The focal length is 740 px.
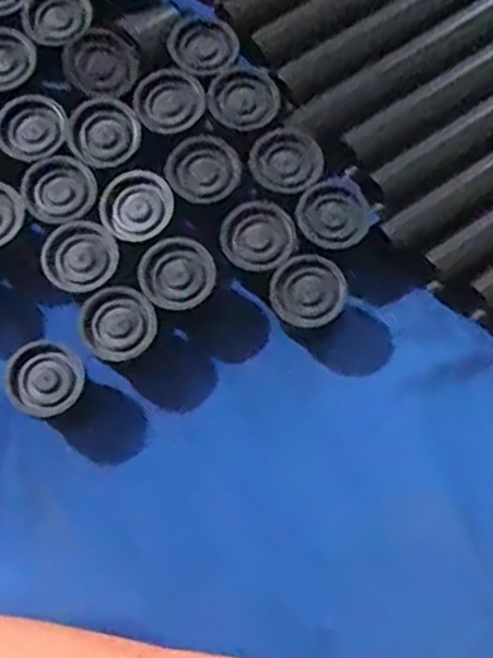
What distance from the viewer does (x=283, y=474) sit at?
1.181ft

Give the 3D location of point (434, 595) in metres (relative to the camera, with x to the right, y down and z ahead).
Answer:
(0.087, 0.124, 0.329)

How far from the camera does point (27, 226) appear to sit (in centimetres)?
36.7

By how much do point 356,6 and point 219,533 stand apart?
28.8cm

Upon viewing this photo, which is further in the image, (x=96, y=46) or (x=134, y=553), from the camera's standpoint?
(x=96, y=46)

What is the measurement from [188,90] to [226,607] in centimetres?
25.6

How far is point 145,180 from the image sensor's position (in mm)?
369

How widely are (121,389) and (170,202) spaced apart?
3.68 inches

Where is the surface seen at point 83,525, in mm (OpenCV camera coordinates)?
(-79, 95, 352)

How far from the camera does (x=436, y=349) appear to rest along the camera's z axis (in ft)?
1.21

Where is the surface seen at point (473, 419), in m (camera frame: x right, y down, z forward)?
(0.113, 0.045, 0.360)

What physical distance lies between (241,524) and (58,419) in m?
0.10

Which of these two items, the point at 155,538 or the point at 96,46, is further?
the point at 96,46

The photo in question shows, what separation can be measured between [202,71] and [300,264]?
0.372 ft

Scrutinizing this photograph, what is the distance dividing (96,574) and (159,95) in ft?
0.78

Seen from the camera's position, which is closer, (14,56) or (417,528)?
(417,528)

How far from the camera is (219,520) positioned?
357 mm

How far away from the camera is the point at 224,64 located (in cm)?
39.4

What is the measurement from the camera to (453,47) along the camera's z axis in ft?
1.35

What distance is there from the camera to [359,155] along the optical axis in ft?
1.26

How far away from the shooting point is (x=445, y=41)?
16.24 inches
